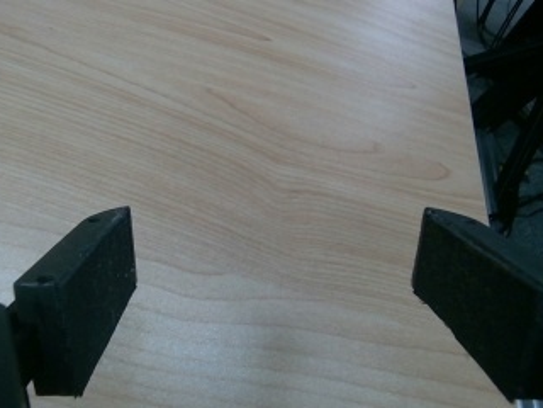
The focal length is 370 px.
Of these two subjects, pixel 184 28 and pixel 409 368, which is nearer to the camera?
pixel 409 368

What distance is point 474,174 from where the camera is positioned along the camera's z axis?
0.729 ft

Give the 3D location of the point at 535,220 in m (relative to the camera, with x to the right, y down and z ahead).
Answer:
(0.779, 0.048, 1.153)

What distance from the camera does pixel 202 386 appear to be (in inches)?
5.10

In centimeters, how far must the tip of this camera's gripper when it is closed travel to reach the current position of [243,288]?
4.9

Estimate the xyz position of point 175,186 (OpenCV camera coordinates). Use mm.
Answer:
(-43, -8, 163)

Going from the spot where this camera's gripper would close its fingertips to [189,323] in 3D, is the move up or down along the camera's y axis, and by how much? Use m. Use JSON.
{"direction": "down", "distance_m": 0.039}

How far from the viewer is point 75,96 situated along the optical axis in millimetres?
170

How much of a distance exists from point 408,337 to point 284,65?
159 mm

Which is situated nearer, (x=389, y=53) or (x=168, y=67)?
(x=168, y=67)

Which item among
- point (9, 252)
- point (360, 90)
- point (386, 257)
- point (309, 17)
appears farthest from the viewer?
point (309, 17)

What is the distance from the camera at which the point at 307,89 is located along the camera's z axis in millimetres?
217

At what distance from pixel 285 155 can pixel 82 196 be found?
9.8cm

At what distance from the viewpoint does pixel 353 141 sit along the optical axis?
20.7cm

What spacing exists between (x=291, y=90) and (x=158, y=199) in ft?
0.336

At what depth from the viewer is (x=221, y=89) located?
198 millimetres

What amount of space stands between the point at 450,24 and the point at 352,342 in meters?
0.261

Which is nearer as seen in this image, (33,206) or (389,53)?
(33,206)

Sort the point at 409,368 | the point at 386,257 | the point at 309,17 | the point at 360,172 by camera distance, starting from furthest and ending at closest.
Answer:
the point at 309,17
the point at 360,172
the point at 386,257
the point at 409,368

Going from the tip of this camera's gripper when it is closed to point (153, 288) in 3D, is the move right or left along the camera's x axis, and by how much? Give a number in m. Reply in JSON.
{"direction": "left", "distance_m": 0.046}

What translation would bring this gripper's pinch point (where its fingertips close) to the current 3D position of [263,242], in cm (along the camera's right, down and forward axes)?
(-0.3, 1.0, 5.0)

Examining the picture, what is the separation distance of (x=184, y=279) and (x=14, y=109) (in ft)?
0.363

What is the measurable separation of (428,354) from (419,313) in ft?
0.056

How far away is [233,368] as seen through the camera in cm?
13.6

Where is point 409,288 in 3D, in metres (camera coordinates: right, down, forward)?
(0.063, 0.038, 0.174)

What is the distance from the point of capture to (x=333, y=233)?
0.576ft

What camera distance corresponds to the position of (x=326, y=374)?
14.4 cm
